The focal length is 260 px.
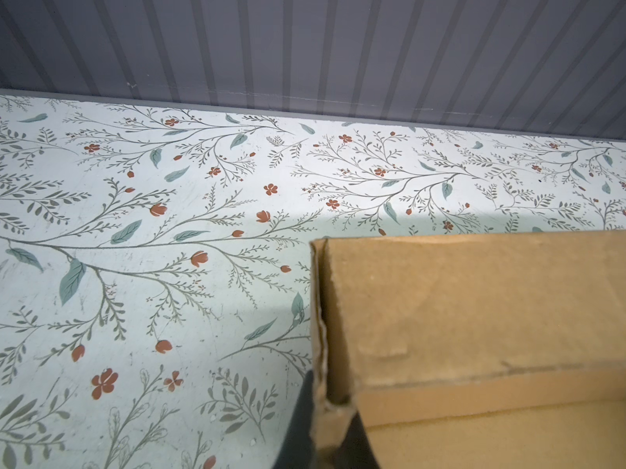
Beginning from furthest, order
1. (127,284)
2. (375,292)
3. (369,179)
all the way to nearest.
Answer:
(369,179)
(127,284)
(375,292)

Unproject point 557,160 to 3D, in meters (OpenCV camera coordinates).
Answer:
(0.397, -0.113, 0.410)

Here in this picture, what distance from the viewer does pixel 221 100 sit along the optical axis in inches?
16.73

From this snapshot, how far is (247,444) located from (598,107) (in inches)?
28.46

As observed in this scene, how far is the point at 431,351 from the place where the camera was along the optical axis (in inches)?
2.42

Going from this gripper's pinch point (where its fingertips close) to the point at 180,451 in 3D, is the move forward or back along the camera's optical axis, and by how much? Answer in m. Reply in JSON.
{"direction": "forward", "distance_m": 0.077}

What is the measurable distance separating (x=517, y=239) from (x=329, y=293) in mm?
72

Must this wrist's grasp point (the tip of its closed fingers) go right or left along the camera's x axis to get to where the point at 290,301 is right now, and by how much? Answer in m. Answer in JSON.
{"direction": "left", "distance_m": 0.022}

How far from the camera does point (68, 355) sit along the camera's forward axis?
19.7 centimetres

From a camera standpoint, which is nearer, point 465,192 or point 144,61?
point 465,192

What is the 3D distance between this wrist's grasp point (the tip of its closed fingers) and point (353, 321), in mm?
41

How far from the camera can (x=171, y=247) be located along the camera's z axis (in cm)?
25.4

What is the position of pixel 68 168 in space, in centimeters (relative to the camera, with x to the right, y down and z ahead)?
(-26.4, -6.7, 29.7)

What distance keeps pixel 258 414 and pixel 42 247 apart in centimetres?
23.3

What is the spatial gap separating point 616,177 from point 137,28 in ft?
2.400

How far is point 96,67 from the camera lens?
0.383m

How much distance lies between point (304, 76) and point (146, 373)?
0.396 m

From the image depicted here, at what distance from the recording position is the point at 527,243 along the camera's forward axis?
90mm

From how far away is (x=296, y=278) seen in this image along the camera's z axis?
9.75 inches

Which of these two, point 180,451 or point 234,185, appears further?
point 234,185

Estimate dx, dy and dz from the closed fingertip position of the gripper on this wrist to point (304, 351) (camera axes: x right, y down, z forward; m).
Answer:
(-0.009, 0.037, 0.118)

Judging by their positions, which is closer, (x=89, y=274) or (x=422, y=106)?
(x=89, y=274)

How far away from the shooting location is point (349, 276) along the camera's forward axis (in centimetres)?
7.8

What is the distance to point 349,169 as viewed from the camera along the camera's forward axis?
34.4 cm

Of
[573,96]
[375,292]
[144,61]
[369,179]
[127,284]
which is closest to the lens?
[375,292]

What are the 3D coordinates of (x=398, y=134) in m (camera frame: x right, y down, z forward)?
(0.133, -0.145, 0.403)

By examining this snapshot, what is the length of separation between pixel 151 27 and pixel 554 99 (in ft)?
2.106
